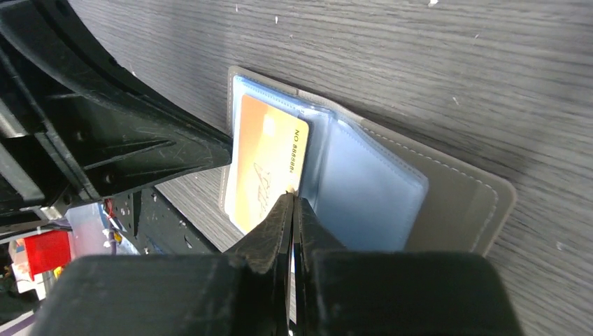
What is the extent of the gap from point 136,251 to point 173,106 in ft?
0.888

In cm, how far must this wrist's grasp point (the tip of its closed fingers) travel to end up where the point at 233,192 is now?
5.8

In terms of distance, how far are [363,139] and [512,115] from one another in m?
0.054

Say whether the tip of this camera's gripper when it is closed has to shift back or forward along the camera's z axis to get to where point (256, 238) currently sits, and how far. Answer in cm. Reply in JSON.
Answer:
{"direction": "back", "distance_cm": 5.9}

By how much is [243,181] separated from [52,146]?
9.7 centimetres

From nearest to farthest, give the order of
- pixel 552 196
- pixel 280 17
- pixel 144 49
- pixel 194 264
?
pixel 194 264 < pixel 552 196 < pixel 280 17 < pixel 144 49

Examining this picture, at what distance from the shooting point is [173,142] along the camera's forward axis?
0.573 feet

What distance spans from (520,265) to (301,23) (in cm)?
13.6

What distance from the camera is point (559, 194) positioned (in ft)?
0.307

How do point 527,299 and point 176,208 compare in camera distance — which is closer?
point 527,299

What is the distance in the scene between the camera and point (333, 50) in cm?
13.8

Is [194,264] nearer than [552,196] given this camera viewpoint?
Yes

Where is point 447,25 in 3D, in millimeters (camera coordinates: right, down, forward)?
(53, -51, 106)

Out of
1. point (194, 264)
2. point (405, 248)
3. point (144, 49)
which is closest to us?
point (194, 264)

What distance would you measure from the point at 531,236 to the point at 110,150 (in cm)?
19.8

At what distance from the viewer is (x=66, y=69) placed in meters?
0.136

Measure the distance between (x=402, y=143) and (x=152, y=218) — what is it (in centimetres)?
28.8

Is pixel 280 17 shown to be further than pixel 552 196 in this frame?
Yes

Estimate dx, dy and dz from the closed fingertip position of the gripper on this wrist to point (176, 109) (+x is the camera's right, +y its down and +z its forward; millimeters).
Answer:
(-68, -51, 26)

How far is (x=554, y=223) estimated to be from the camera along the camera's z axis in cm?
9.6

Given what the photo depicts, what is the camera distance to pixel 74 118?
0.154 m

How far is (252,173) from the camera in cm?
17.5

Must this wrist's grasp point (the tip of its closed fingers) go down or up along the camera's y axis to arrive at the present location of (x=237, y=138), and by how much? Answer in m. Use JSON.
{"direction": "up", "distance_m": 0.035}

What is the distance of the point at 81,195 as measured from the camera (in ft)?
0.560

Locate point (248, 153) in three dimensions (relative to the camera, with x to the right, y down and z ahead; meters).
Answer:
(-0.029, -0.009, 0.174)

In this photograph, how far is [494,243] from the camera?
10.8 centimetres

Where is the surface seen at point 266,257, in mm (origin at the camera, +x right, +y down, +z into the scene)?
(-8, 22, 75)
